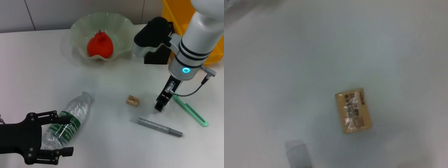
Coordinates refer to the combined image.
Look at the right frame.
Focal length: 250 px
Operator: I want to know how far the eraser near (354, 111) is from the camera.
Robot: Looks like 18.7 cm.
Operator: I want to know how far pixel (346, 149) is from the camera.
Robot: Looks like 19.6 cm.
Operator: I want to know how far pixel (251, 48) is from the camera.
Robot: Looks like 20.7 cm.
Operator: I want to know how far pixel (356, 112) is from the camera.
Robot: Looks like 18.7 cm.
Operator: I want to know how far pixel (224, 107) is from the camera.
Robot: Looks like 20.3 cm.
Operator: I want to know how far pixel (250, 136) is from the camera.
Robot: Looks like 20.0 cm.
